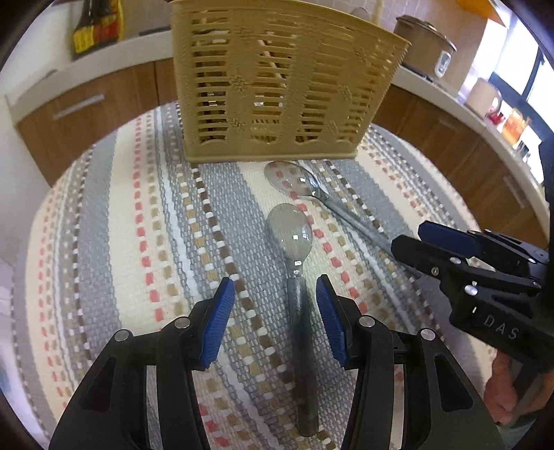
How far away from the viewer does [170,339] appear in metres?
0.065

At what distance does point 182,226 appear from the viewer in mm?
146

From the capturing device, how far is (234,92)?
130mm

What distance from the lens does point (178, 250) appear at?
0.135 metres

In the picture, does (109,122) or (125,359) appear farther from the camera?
(109,122)

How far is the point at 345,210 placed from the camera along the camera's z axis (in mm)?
174

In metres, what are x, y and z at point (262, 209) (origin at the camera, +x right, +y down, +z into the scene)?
(-0.010, -0.015, 0.163)

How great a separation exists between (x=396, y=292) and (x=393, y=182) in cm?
12.6

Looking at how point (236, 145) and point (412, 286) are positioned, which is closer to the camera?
point (412, 286)

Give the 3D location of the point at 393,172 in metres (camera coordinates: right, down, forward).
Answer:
(0.139, -0.068, 0.219)

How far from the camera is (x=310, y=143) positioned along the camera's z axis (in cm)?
18.7

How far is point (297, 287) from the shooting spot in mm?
135

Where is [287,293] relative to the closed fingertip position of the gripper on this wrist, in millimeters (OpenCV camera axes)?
(7, 6, 2)

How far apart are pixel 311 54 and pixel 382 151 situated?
17.3 cm

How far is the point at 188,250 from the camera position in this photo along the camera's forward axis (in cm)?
13.7

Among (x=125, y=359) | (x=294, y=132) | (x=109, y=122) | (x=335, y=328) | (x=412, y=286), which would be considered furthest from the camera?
(x=109, y=122)

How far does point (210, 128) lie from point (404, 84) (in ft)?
1.488

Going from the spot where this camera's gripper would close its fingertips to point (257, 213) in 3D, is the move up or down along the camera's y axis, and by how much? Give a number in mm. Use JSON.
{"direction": "up", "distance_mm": 47}

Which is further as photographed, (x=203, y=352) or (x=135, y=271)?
(x=135, y=271)

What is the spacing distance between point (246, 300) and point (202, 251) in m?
0.045

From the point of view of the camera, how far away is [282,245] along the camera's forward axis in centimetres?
15.0

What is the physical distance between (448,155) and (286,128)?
80.9cm

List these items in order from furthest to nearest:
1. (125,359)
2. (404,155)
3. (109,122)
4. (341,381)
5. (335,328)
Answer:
(109,122) → (404,155) → (341,381) → (335,328) → (125,359)

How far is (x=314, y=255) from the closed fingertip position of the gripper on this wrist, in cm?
3.6

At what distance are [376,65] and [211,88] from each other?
0.429ft

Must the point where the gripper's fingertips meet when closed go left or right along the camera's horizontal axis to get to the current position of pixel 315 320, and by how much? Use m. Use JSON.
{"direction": "right", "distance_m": 0.025}

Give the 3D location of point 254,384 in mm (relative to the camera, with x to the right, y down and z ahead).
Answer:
(-13, 90, 99)
